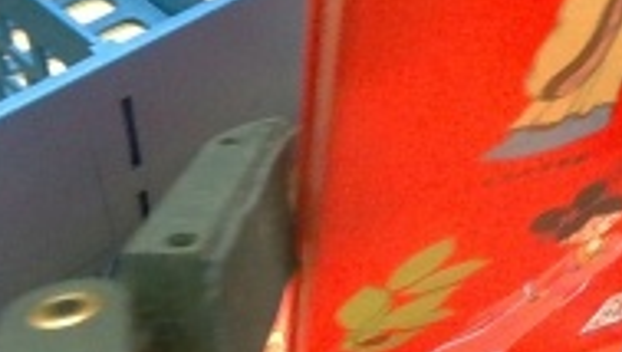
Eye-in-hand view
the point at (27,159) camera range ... 0.166 m
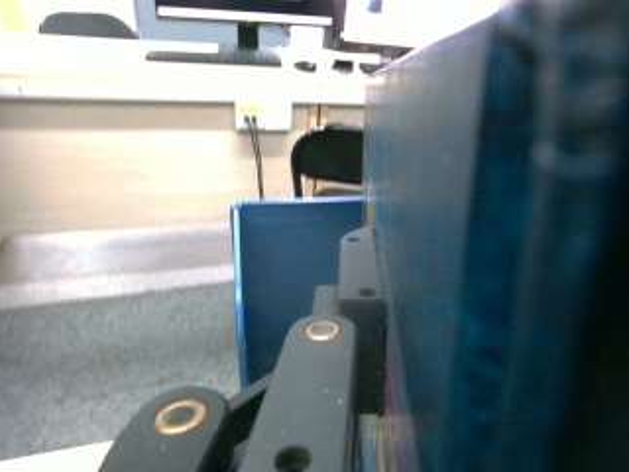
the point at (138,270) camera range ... 1.733 m
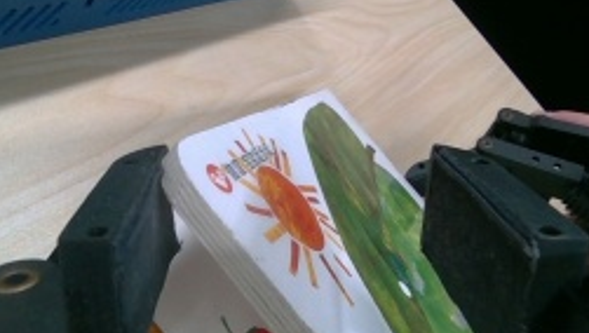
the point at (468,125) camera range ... 0.389 m
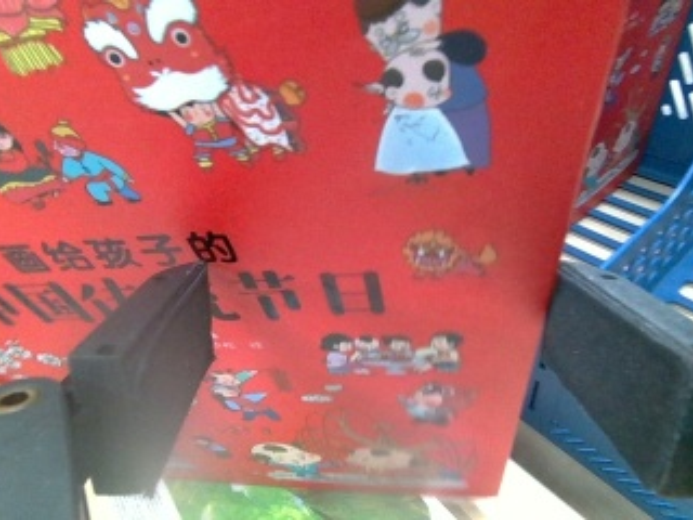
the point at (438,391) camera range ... 0.139 m
